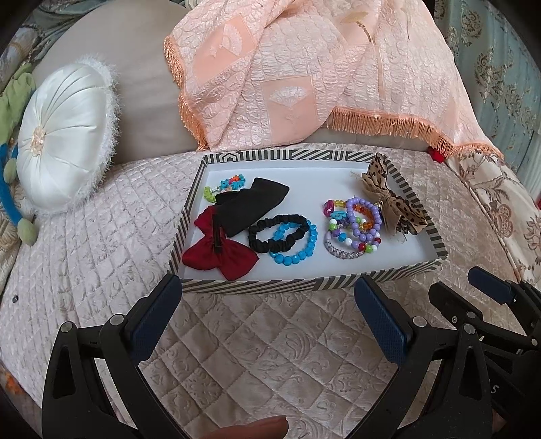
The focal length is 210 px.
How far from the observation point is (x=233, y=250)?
0.228 meters

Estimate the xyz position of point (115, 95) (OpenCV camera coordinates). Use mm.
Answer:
(-327, -273, 296)

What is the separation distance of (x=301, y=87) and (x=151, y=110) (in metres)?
0.334

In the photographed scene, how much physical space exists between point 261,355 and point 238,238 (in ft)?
0.456

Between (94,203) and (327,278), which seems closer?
(327,278)

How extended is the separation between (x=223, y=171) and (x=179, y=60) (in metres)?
0.272

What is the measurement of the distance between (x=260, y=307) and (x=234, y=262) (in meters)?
0.056

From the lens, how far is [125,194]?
33.2cm

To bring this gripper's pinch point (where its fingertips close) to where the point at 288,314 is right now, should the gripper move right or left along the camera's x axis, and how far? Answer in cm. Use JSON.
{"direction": "right", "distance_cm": 2.1}

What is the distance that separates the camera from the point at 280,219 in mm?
258

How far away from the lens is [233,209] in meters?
0.246

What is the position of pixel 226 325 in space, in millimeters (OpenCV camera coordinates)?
(-41, 102, 186)

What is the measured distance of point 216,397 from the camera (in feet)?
0.435

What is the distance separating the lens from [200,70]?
11.69 inches

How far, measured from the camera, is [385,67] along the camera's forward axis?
0.965 feet

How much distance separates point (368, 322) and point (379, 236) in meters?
0.193

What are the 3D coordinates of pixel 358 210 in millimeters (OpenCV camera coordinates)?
(131, -16, 280)

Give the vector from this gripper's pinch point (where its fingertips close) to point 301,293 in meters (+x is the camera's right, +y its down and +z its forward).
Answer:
(0.035, 0.041, 0.077)

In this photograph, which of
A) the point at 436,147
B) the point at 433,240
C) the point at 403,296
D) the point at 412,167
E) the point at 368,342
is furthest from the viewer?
the point at 436,147

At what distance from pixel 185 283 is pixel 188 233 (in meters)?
0.076

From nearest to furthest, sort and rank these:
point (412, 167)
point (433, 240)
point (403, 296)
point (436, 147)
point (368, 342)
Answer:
1. point (368, 342)
2. point (403, 296)
3. point (433, 240)
4. point (412, 167)
5. point (436, 147)

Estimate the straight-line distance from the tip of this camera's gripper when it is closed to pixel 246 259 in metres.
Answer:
0.098

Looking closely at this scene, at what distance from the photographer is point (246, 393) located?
13.8cm

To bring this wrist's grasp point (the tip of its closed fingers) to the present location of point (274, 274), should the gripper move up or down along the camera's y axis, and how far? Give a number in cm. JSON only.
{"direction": "down", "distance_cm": 2.2}

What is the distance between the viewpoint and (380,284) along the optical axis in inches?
8.14

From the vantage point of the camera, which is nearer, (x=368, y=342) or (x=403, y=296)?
(x=368, y=342)

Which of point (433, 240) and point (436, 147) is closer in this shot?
point (433, 240)
